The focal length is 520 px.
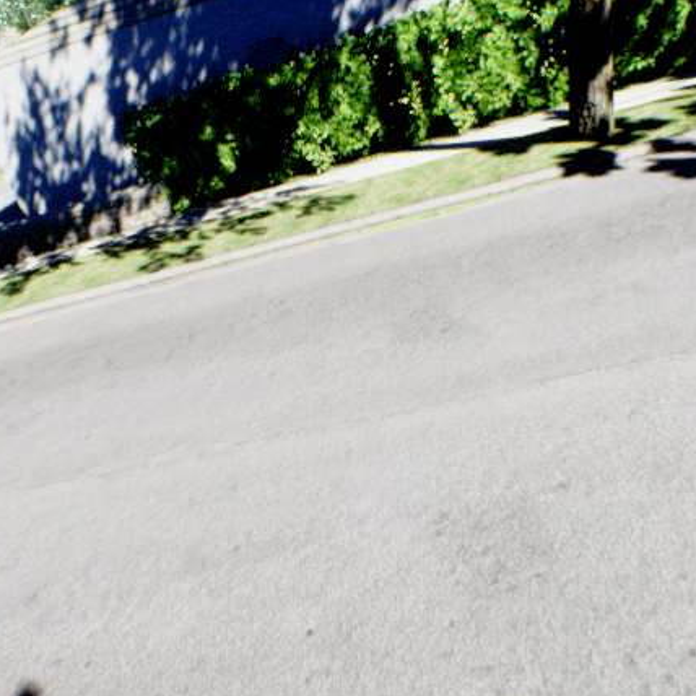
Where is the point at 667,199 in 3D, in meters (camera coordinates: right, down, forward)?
(3.80, -1.75, 6.56)

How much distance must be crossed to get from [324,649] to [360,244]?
5.74 meters

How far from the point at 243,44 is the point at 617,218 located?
9.85m

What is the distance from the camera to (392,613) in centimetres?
300

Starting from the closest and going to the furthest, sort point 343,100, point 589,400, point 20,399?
point 589,400 → point 20,399 → point 343,100

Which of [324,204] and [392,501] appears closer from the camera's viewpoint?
[392,501]

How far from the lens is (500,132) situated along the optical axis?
10.2 meters

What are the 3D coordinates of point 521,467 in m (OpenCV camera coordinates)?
(1.21, 0.85, 3.69)

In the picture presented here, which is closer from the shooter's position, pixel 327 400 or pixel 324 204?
pixel 327 400

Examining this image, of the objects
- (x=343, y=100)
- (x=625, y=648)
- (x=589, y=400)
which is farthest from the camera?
(x=343, y=100)

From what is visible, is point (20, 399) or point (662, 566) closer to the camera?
point (662, 566)

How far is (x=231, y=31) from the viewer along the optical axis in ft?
40.1

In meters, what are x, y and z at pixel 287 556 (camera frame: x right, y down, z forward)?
(-0.42, 1.44, 3.47)

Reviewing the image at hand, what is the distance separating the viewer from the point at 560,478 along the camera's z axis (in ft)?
11.6

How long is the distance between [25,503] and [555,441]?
15.0 ft

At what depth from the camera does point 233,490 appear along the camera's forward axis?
4101 millimetres

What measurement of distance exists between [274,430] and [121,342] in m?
3.35

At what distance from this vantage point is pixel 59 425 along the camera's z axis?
548 centimetres

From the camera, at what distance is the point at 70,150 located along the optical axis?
43.5ft

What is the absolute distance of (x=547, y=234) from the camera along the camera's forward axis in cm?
652

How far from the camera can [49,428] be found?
5469 millimetres

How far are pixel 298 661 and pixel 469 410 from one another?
7.47ft

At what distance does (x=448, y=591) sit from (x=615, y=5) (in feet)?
36.0
